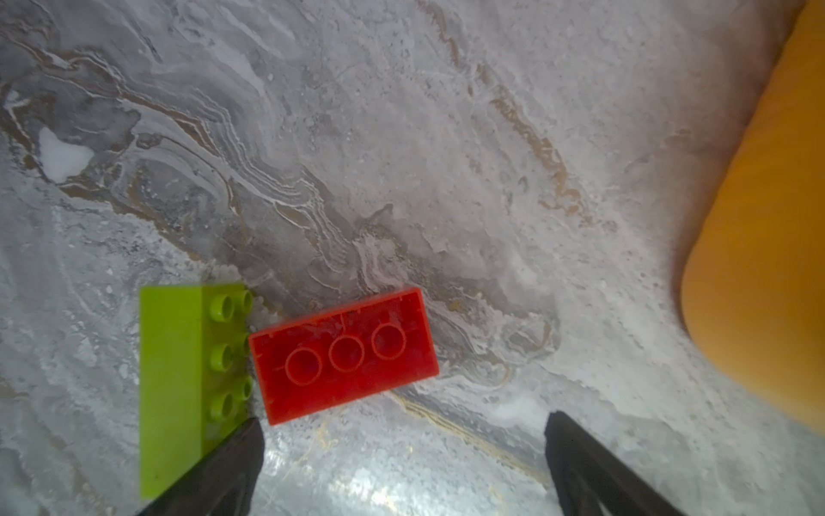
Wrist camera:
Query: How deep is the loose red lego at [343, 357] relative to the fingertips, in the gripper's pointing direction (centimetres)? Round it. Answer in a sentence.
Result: Measured along the approach axis, the fingertips are short of the loose red lego at [343, 357] by 2cm.
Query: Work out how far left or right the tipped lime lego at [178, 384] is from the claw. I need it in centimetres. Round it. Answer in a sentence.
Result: The horizontal offset in the image from the tool tip to the tipped lime lego at [178, 384] is 7cm to the left.
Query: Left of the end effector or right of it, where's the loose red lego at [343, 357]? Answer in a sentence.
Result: To grasp the loose red lego at [343, 357], the jaws have to slide left.
